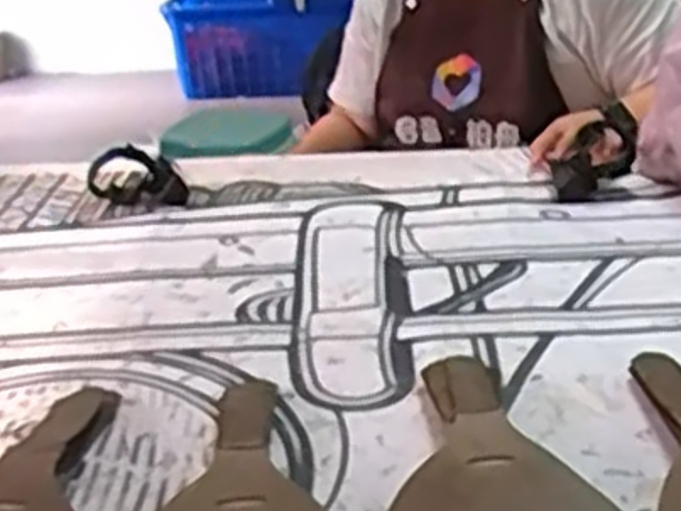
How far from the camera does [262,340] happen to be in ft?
3.071

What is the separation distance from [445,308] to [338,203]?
0.314m

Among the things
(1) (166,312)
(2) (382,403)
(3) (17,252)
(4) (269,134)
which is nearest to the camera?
(2) (382,403)

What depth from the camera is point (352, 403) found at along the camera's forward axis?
2.739 ft

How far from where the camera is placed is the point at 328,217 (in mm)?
1209

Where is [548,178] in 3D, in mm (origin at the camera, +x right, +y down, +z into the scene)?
(256, -95, 1296)

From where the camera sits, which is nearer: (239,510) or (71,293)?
(239,510)

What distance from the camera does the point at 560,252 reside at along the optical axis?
1.091 meters

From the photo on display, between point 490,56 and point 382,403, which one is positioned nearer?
point 382,403

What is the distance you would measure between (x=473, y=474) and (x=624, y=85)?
3.131 feet

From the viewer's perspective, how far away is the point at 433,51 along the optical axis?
1.611 m

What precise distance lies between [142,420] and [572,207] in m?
0.600

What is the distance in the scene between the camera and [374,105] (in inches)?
66.31

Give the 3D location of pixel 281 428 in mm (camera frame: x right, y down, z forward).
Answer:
(-44, 129, 793)

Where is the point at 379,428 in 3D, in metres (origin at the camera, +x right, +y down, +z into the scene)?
(0.029, 0.130, 0.794)

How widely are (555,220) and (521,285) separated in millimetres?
177

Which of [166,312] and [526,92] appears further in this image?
[526,92]

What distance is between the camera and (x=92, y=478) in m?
0.746

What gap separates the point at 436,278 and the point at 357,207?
21.9 cm

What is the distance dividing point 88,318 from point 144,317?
54 mm

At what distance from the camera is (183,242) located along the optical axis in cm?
117.1

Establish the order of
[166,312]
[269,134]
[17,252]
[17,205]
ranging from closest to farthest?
[166,312] < [17,252] < [17,205] < [269,134]

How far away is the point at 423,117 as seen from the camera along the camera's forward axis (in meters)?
1.595
